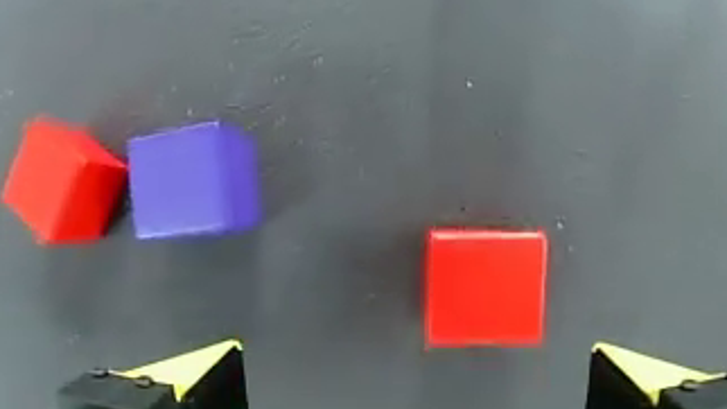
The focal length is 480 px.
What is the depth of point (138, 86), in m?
0.148
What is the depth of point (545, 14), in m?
0.154
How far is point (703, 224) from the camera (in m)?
0.150
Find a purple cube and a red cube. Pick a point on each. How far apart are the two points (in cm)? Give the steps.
Purple cube: at (195, 177), depth ≈ 11.8 cm
Red cube: at (486, 290), depth ≈ 11.8 cm
Difference across the image ≈ 8.2 cm
Depth difference = 11.8 − 11.8 = 0.0 cm
Total distance = √(difference across the image² + depth difference²) = √(8.2² + 0.0²) = 8.2 cm
